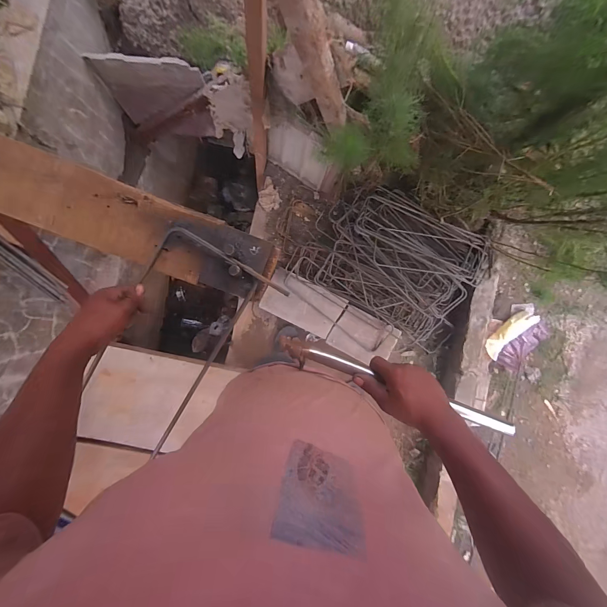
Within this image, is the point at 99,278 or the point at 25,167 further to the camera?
the point at 99,278

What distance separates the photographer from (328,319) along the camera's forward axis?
1273mm

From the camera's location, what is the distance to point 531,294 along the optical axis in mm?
1204

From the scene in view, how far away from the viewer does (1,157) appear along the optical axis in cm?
44.2

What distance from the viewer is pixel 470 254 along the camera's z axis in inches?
43.81

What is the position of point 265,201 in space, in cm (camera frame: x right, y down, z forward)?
(-17.2, -45.3, 131.0)

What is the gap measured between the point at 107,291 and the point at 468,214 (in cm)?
120.2

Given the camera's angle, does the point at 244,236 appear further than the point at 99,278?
No

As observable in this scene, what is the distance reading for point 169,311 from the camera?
6.115 feet

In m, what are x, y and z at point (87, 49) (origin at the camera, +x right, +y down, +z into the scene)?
(-0.733, -0.861, 0.995)

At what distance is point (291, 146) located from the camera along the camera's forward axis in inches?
42.95

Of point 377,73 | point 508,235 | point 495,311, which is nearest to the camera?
point 377,73

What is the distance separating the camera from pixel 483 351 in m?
1.25

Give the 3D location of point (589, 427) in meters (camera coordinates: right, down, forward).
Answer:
(1.220, 0.527, 1.252)

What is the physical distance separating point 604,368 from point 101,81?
2249 mm

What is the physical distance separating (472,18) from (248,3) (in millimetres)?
634

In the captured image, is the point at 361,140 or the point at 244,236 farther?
the point at 361,140

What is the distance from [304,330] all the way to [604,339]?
4.040ft

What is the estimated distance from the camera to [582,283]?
1207mm

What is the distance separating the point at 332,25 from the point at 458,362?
1237 millimetres

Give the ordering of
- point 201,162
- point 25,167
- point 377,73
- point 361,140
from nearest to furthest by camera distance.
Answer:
point 25,167 < point 377,73 < point 361,140 < point 201,162

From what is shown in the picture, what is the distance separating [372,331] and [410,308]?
0.619ft

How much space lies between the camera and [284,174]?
50.11 inches
